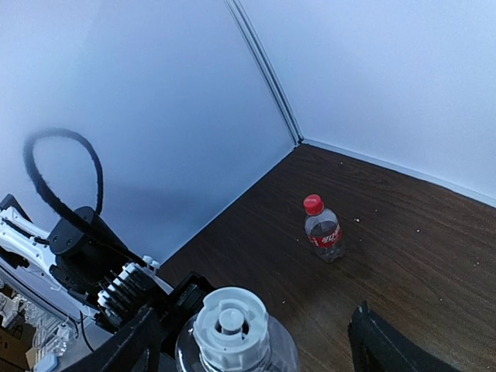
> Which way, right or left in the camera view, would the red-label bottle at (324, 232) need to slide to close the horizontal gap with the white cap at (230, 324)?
Left.
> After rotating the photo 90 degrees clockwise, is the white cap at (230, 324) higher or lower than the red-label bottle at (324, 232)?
Higher.
